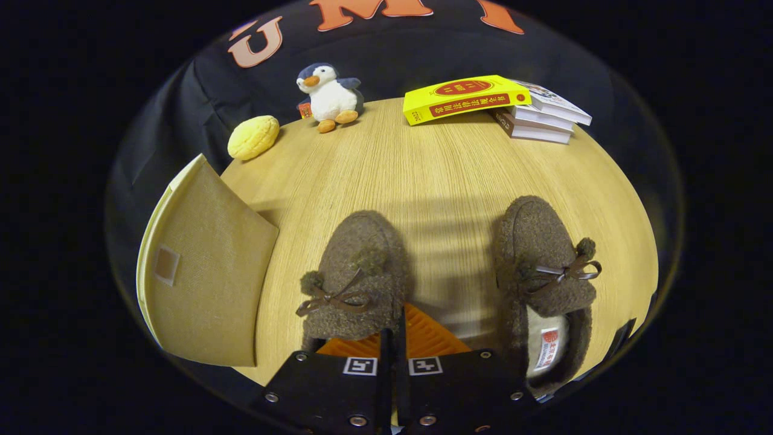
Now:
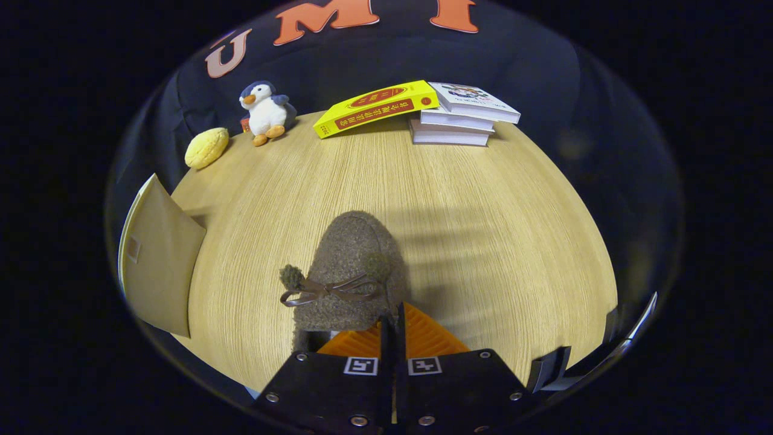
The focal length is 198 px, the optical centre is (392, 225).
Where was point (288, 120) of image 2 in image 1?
[358, 106]
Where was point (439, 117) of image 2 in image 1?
[531, 114]
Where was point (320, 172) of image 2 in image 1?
[435, 162]
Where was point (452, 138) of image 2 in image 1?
[541, 134]
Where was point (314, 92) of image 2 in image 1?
[370, 78]
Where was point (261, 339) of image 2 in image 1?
hidden
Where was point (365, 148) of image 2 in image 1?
[470, 139]
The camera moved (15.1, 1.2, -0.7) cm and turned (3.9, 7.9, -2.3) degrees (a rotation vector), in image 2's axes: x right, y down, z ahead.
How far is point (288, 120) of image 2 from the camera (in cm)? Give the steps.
Match in image 1: (358, 106)
Lens distortion: too large to triangulate
Estimated depth ~ 40.0 cm
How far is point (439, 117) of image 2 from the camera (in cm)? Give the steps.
Match in image 1: (531, 114)
Lens distortion: too large to triangulate
Estimated depth ~ 29.8 cm
